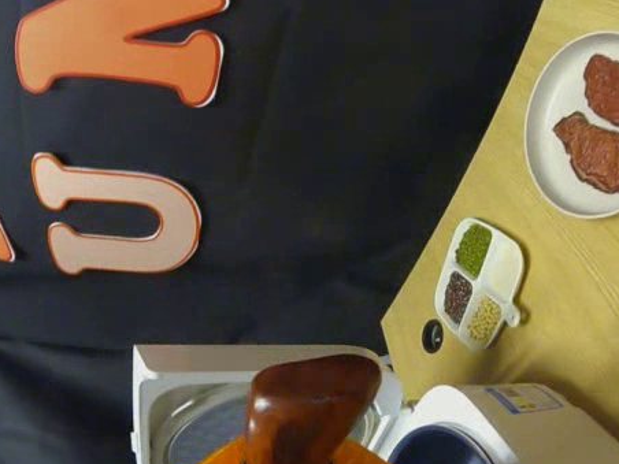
I'm wondering how far the wooden spoon at column 300, row 420 is from the surface at column 388, row 36. I need it in cm. Roughly is fine.
58 cm
Next: the wooden spoon at column 300, row 420 or the surface at column 370, row 221, which is closer to the camera?
The wooden spoon at column 300, row 420
Between the surface at column 370, row 221 and the surface at column 8, row 22, what's the distance? I need it in cm. Roughly is fine.
71 cm
Can you tell how far the surface at column 219, row 281 is from the camera? I need it in cm. Roughly is fine.
86 cm
what is distance between the surface at column 219, row 281 and the surface at column 374, row 112
I need it in cm. Roughly is fine.
48 cm
If I'm looking through this camera, how far away is the surface at column 616, row 112? I need it in cm. Roughly is fine.
33 cm
